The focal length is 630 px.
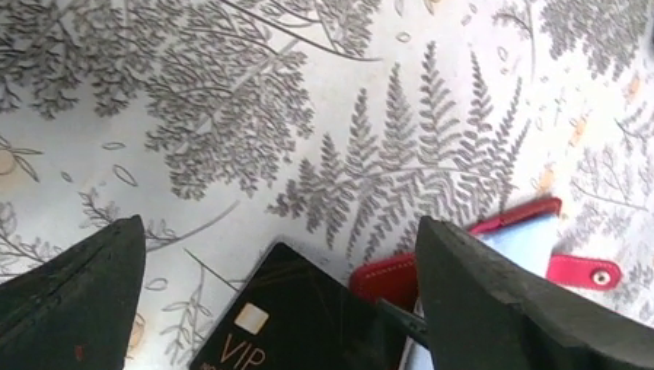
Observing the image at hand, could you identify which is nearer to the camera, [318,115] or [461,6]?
[318,115]

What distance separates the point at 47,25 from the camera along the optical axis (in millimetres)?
139

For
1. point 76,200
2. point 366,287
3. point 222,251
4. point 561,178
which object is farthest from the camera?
point 561,178

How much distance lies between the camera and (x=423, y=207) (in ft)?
0.893

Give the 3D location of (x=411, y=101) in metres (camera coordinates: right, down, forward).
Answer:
(0.032, -0.032, 0.241)

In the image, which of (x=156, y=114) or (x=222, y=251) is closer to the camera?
(x=156, y=114)

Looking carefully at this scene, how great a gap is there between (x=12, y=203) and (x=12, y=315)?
0.075m

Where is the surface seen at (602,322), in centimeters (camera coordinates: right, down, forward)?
(3.7, 1.8, 8.7)

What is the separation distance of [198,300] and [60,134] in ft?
0.249

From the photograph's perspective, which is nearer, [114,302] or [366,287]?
[114,302]

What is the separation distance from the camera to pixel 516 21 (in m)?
0.270

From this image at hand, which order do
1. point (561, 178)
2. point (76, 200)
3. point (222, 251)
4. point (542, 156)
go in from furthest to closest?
1. point (561, 178)
2. point (542, 156)
3. point (222, 251)
4. point (76, 200)

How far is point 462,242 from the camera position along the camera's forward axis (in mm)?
124

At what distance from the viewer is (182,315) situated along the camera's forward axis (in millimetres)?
201

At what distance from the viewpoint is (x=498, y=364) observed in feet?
0.315

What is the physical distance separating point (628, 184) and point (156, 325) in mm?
352

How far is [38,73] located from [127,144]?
0.031 meters

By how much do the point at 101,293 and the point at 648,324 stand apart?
0.603 meters

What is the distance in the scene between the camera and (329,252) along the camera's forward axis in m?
0.240

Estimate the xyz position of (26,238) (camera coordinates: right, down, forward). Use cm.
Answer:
(-7.6, 1.3, 15.5)

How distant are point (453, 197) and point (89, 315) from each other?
0.205 m

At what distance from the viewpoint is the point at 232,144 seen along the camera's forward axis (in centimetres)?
18.9

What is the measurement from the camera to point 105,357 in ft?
0.382
